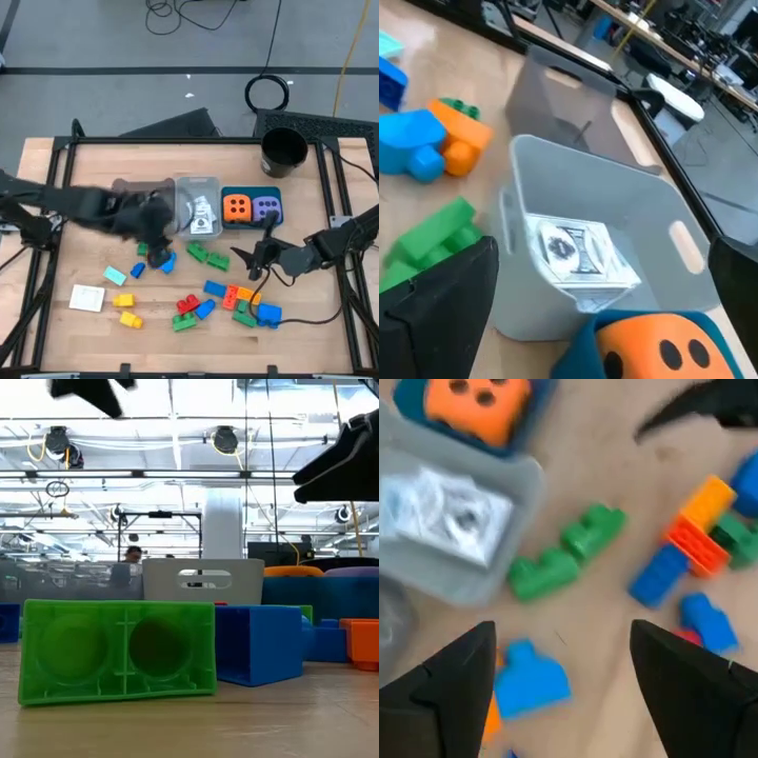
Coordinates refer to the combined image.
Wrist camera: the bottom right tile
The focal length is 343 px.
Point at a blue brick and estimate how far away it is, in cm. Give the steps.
Position in the image: (532, 679)
Endpoints: (515, 641), (538, 708)
Size in pixels = sqrt((538 - 515)^2 + (708 - 641)^2) = 71 px
Actual size ≈ 6.1 cm
Distance from the camera = focal length * actual size / size in pixels = 343 * 6.1 / 71 = 29.5 cm
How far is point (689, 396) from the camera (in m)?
0.242
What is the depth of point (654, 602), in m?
0.331
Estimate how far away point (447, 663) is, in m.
0.075
